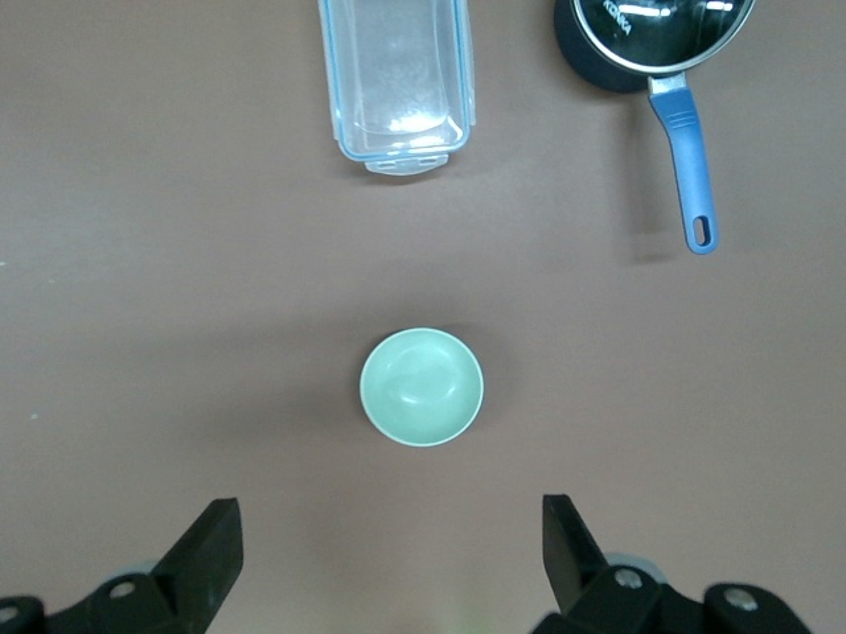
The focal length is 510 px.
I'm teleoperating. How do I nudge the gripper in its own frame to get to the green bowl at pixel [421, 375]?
9 millimeters to the right, 56 millimeters down, 430 millimeters forward
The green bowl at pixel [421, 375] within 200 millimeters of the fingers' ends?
No
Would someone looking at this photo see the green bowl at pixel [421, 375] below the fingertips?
No
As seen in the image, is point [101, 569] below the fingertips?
Yes
